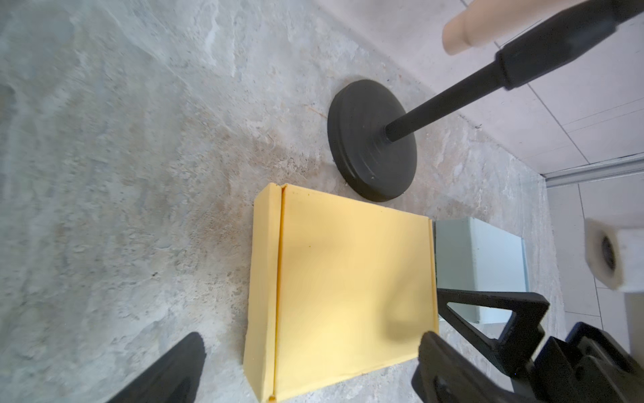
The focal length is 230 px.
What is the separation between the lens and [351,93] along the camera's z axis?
206 mm

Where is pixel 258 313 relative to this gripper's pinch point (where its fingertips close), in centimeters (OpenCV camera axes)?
(-2.9, 0.1, 3.2)

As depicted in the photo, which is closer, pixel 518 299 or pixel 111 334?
pixel 111 334

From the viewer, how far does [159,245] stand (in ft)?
0.424

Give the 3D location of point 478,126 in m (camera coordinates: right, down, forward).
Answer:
(0.293, -0.144, 0.394)

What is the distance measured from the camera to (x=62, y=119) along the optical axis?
114mm

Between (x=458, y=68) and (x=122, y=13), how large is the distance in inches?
14.73

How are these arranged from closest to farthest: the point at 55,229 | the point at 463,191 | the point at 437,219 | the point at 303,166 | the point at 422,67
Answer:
the point at 55,229, the point at 303,166, the point at 437,219, the point at 422,67, the point at 463,191

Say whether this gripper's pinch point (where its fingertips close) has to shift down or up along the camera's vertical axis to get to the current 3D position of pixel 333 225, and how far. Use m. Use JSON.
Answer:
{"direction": "up", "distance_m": 0.044}

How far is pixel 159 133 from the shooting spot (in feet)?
0.447

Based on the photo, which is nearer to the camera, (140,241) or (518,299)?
(140,241)

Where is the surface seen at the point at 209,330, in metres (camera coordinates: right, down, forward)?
(-0.062, 0.066, 0.137)

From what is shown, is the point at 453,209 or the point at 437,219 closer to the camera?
the point at 437,219

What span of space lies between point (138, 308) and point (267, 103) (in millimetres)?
152

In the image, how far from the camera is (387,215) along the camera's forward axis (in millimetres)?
170

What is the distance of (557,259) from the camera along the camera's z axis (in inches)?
23.14

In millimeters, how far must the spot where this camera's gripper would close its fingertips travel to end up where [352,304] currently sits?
58

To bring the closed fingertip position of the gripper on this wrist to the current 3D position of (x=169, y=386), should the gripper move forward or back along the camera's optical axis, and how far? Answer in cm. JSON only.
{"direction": "back", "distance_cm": 2.4}

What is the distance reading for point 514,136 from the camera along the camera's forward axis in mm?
454

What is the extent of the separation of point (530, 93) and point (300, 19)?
1.257 ft

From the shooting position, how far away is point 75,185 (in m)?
0.114

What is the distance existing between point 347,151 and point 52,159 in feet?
0.601

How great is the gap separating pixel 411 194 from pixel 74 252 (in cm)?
28.3

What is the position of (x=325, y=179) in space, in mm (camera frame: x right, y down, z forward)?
(13, -28, 199)

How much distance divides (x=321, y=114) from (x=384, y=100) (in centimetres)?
7.2

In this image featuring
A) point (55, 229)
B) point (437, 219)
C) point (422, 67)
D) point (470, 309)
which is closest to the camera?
point (55, 229)

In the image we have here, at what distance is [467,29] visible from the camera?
0.562 feet
